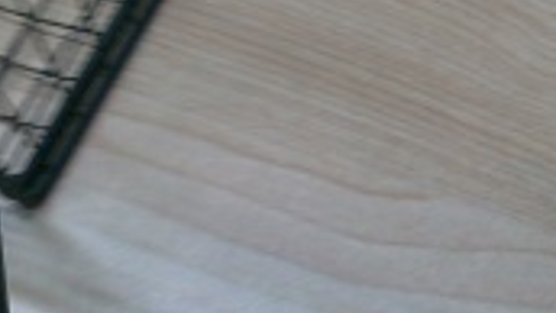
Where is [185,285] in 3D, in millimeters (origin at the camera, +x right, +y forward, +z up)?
(-17, 131, -24)

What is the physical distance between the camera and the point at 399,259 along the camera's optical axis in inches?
5.23

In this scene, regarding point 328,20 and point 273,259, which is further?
point 328,20

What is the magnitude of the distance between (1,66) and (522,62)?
11.2cm

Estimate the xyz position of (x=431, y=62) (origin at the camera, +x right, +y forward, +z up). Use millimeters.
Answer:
(33, 153, 20)

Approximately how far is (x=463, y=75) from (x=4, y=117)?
0.098 m

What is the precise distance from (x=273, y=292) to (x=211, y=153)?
32mm

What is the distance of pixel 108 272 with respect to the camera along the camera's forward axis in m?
0.132

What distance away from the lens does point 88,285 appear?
131mm

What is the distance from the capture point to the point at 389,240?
13.4cm

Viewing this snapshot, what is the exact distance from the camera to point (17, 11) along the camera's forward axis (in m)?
0.161

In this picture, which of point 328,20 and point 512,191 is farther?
point 328,20

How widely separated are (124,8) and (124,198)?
0.149ft

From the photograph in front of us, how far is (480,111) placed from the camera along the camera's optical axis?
0.484 ft

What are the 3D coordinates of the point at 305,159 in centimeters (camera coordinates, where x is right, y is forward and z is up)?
(0.5, 14.3, -0.1)

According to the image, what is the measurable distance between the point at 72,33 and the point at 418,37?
7.7 cm

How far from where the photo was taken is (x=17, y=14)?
0.161 m

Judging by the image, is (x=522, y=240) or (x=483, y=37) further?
(x=483, y=37)

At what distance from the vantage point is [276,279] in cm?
13.1

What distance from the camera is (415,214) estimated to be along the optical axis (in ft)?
0.449

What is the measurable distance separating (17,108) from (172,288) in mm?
54
